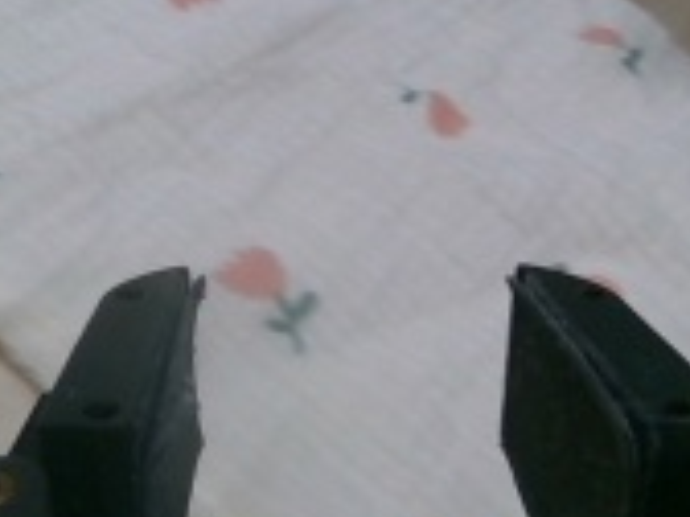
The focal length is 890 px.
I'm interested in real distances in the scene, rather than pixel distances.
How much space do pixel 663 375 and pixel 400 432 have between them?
12.7 centimetres

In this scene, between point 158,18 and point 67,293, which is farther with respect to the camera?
point 158,18

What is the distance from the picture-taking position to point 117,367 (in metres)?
0.077

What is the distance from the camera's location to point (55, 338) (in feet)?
0.590

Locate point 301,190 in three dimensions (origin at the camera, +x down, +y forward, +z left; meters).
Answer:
(-0.018, 0.234, 0.012)

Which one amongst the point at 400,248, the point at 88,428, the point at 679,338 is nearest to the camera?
the point at 88,428

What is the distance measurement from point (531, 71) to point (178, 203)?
15.0 centimetres

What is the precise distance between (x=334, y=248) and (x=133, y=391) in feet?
0.509

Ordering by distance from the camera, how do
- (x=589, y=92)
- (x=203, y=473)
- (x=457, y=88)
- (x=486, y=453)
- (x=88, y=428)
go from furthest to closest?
(x=589, y=92) > (x=457, y=88) > (x=486, y=453) > (x=203, y=473) > (x=88, y=428)

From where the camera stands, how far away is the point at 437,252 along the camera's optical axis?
0.240 meters

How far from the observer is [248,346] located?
0.650ft

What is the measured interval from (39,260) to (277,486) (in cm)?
7.1

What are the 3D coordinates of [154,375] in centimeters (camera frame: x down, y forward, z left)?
(1.0, 7.6, 1.7)

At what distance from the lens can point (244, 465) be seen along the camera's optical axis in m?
0.180

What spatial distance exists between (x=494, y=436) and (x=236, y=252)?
2.94 inches

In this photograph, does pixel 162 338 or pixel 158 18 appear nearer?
pixel 162 338

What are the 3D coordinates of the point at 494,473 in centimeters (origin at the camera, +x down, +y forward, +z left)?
(4.9, 20.4, -3.3)

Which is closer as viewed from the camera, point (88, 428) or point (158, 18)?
point (88, 428)

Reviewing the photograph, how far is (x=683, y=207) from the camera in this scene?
296 millimetres

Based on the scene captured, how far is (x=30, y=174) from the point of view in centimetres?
20.4

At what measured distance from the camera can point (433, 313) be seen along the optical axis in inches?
8.90

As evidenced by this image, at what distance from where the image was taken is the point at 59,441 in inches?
2.68

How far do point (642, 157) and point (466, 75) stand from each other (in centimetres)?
6.5
